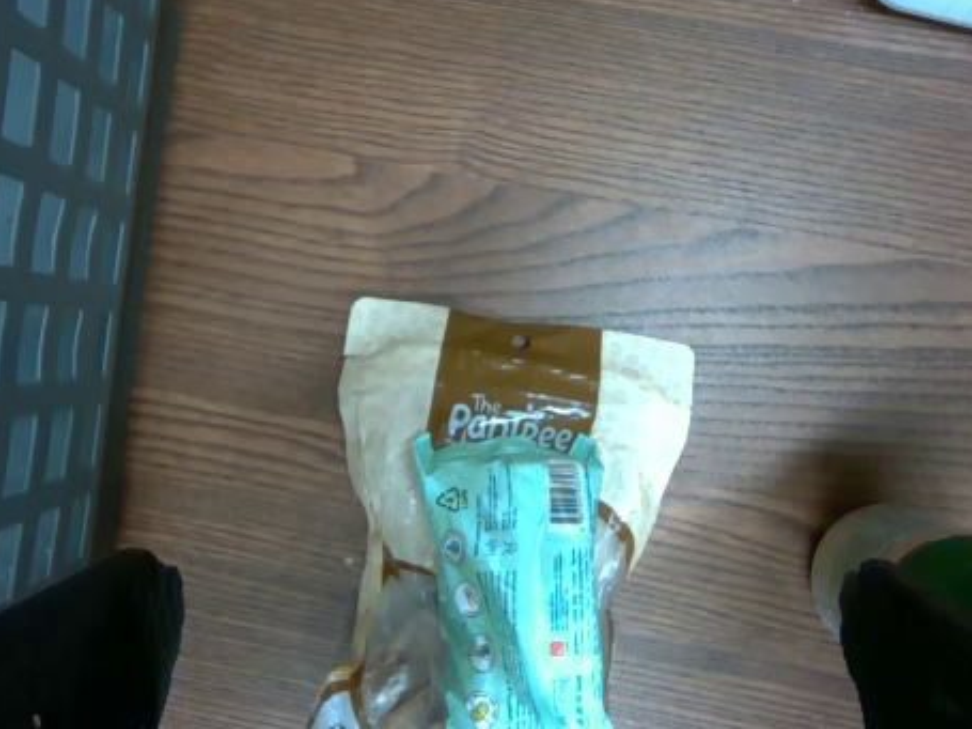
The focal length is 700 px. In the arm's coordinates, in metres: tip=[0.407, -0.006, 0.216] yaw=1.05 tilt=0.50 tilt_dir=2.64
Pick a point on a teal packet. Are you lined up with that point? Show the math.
Teal packet: pixel (509, 490)
Where the gripper would land: (505, 449)
Gap right in the image: about 0.003 m
Gap up in the image: about -0.015 m
Image right, in the arm's axes = (cos(yaw), sin(yaw)) = (cos(1.05), sin(1.05)) = (0.498, 0.867)
Image up, in the arm's axes = (-sin(yaw), cos(yaw)) = (-0.867, 0.498)
Move = gap right * image right + gap up * image up = 0.003 * (0.498, 0.867) + (-0.015) * (-0.867, 0.498) = (0.014, -0.005) m
Target = tip + move = (0.407, -0.006) + (0.014, -0.005) = (0.421, -0.011) m
Length of the move = sqrt(0.014^2 + (-0.005)^2) = 0.015 m
Lined up (within 0.02 m)? 0.015 < 0.02, so yes
